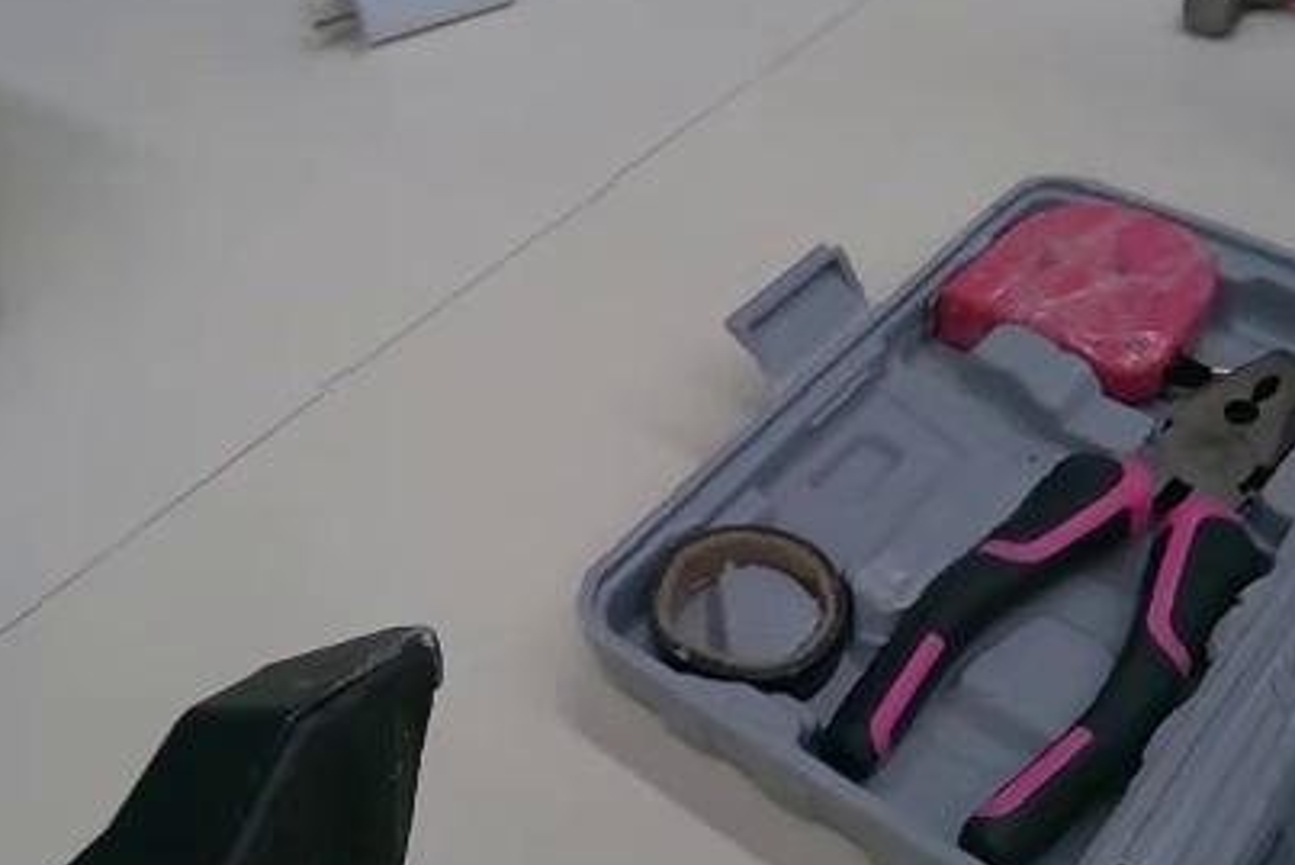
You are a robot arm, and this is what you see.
**what depth is the tool case at 894,445 at
Answer in millimetres. Tell me briefly.**
Maybe 297 millimetres.

**How far is the dark tape roll at 714,551 away from the tool case at 894,445? Answer in millimetres. Tell me briefly.**
Looks like 54 millimetres.

**Could you tell me whether the dark tape roll at 714,551 would fit into a gap 20 millimetres wide?**
no

